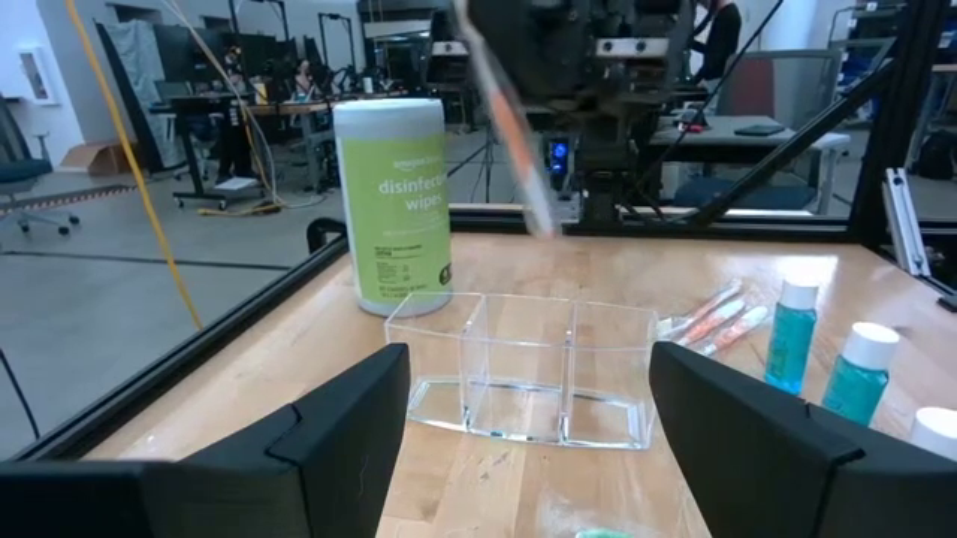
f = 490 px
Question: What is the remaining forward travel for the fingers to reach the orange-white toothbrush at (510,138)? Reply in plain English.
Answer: The approach-axis offset between the TCP and the orange-white toothbrush at (510,138) is 7.1 inches.

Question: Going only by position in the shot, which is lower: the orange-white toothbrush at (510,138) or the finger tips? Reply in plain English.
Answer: The finger tips are lower in the shot.

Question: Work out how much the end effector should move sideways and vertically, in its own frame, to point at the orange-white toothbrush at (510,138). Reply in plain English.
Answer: The alignment correction needed for the orange-white toothbrush at (510,138) in the end effector's frame is 0.2 inches to the right and 1.4 inches up.

